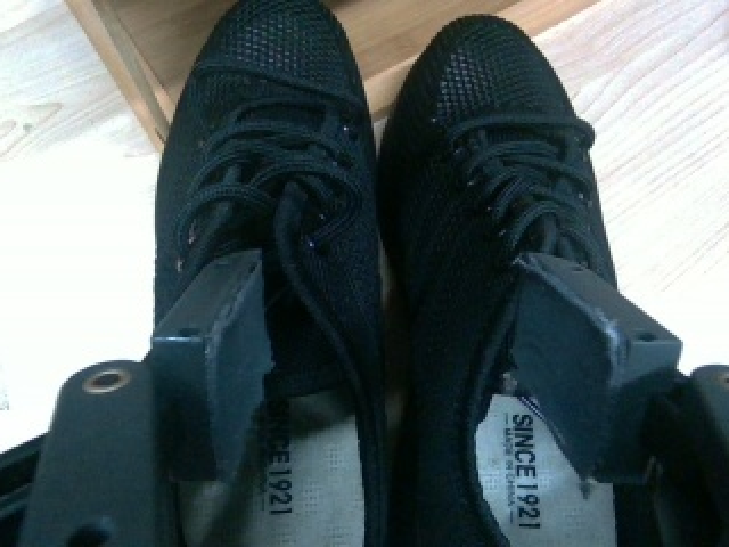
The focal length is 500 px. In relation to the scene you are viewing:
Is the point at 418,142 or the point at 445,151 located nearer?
the point at 445,151

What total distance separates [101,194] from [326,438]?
0.562 feet

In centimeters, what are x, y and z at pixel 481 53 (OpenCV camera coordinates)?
(5.0, -9.5, 21.5)

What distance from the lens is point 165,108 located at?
260mm

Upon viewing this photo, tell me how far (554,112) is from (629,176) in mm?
100

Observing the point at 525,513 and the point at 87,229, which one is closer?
the point at 525,513

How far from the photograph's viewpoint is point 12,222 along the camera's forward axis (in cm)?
24.1

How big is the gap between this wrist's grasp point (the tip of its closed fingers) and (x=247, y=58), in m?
0.127

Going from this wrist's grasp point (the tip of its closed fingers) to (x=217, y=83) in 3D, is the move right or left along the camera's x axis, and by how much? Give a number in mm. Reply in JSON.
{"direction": "left", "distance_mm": 58}

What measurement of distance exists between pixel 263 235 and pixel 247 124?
0.196 ft

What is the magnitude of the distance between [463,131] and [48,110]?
22.8 centimetres

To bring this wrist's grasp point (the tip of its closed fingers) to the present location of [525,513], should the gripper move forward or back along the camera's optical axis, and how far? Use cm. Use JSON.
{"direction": "forward", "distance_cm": 7.3}

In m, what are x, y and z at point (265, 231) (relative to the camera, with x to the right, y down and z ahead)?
(-0.026, -0.011, 0.126)

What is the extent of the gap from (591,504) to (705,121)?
231 millimetres

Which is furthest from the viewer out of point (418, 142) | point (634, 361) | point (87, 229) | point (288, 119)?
point (87, 229)

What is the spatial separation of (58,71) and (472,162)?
0.245 m

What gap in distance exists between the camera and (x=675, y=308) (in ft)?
0.814

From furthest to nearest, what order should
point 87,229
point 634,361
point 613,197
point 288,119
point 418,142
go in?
point 613,197
point 87,229
point 418,142
point 288,119
point 634,361

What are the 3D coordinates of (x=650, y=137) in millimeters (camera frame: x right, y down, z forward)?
(161, -76, 283)

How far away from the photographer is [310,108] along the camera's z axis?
181 mm

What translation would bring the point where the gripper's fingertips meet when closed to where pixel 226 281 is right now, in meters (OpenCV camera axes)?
(-0.026, 0.006, -0.019)

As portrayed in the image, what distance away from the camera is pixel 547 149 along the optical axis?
7.40 inches

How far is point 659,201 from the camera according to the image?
269 mm

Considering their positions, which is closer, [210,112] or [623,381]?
[623,381]

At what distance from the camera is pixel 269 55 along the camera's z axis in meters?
0.195

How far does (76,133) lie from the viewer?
0.853ft

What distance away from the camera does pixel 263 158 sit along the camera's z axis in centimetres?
15.7
